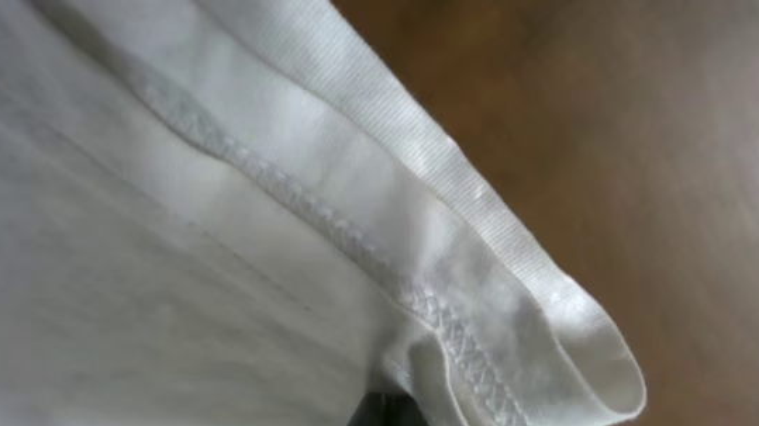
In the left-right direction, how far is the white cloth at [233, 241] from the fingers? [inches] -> left by 1.0 inches
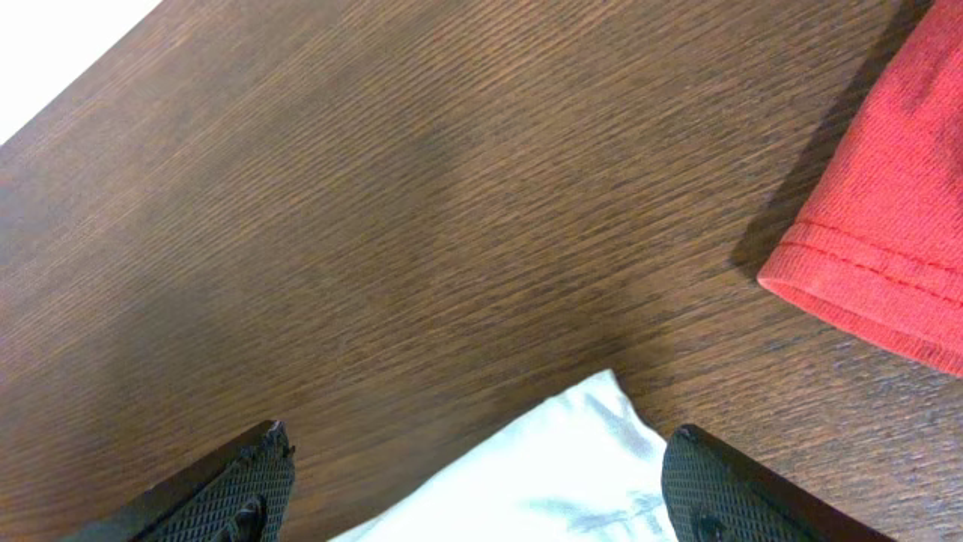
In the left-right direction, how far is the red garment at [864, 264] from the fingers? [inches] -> right by 3.2 inches
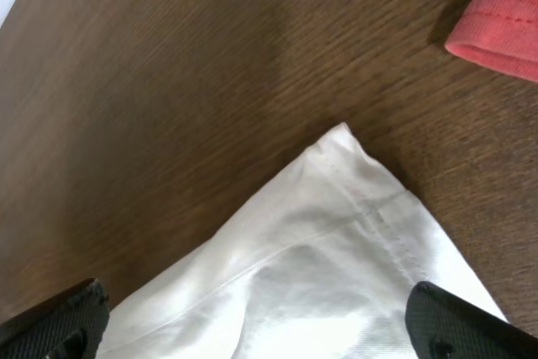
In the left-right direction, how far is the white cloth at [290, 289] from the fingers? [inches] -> right by 0.6 inches
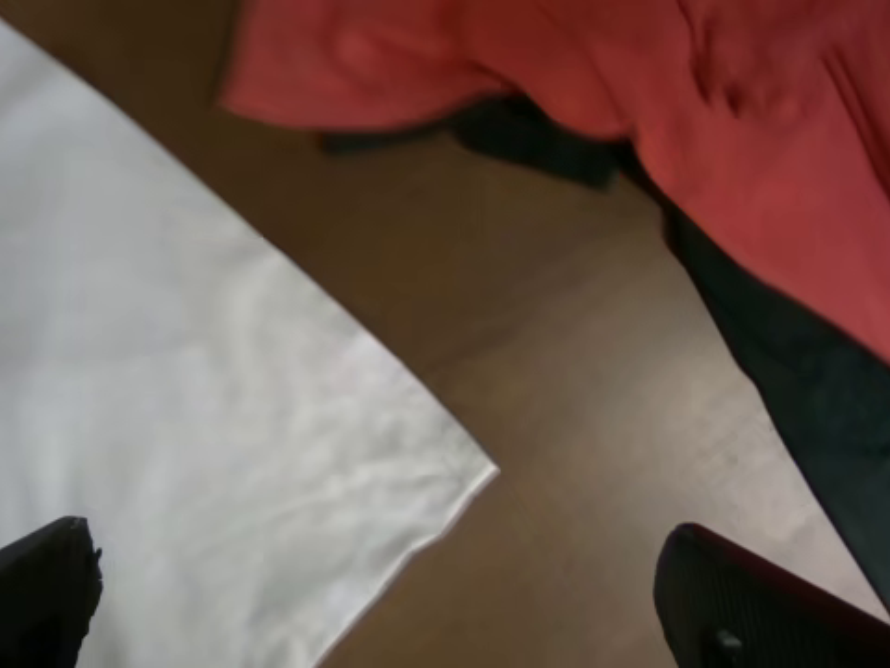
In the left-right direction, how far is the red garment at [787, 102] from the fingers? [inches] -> right by 8.3 inches
